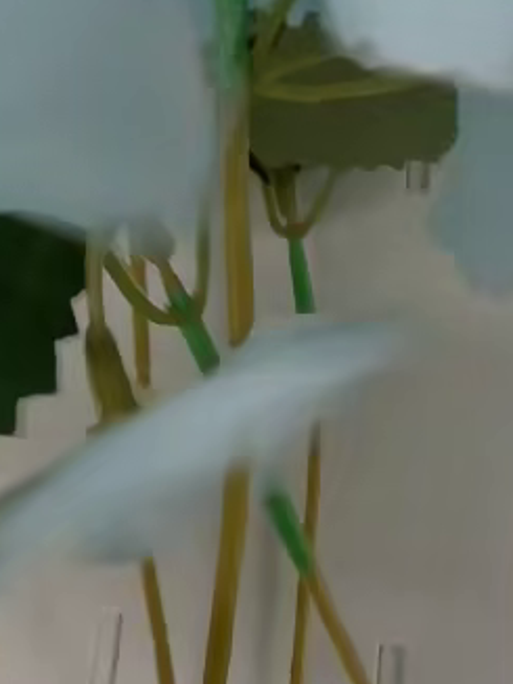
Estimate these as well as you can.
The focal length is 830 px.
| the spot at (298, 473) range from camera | 18.2 centimeters |
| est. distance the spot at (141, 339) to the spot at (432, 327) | 6.6 centimeters |
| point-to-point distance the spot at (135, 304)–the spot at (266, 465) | 4.7 centimeters |
